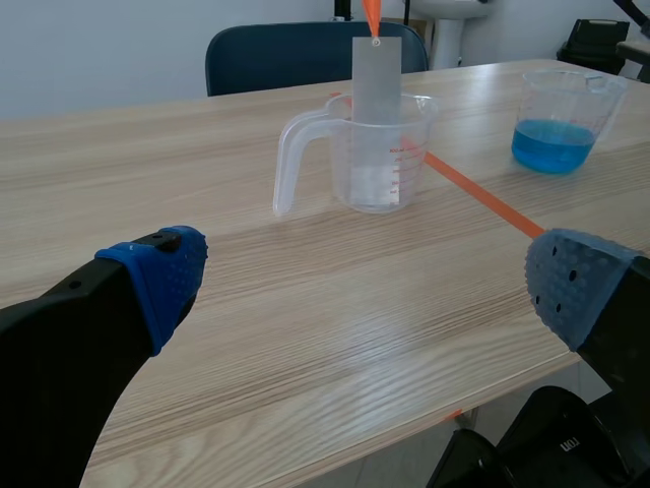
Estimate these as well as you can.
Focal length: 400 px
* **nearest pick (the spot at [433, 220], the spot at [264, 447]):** the spot at [264, 447]
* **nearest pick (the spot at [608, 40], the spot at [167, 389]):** the spot at [167, 389]
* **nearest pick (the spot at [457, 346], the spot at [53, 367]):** the spot at [53, 367]
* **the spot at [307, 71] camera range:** 796 mm
